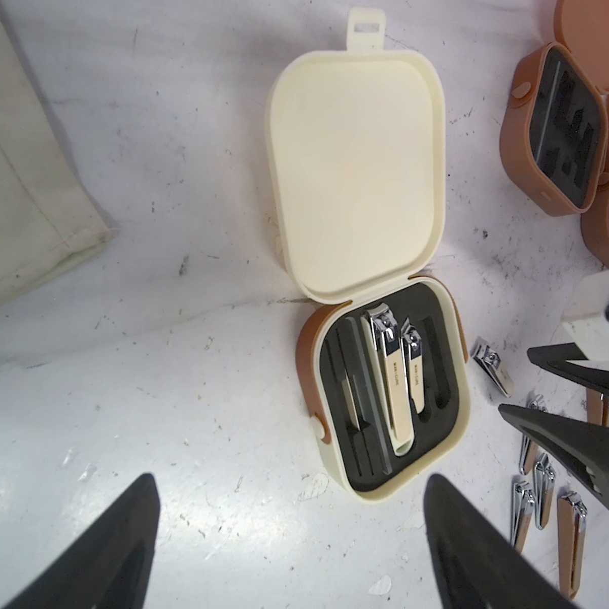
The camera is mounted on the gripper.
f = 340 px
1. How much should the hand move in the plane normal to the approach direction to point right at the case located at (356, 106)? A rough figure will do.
Right 3 centimetres; up 9 centimetres
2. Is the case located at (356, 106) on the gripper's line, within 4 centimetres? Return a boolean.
False
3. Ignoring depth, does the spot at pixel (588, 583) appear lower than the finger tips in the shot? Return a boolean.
True
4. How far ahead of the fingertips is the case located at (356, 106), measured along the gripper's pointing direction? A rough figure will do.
~13 centimetres
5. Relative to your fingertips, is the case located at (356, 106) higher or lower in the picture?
Higher
